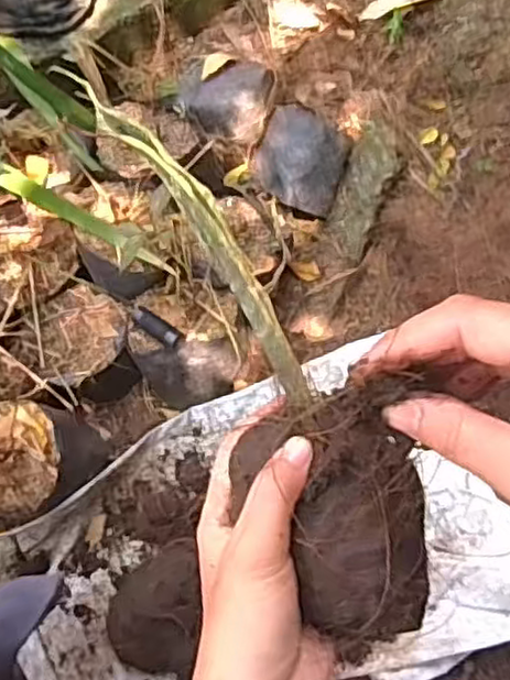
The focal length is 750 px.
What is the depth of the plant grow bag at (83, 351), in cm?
81.5
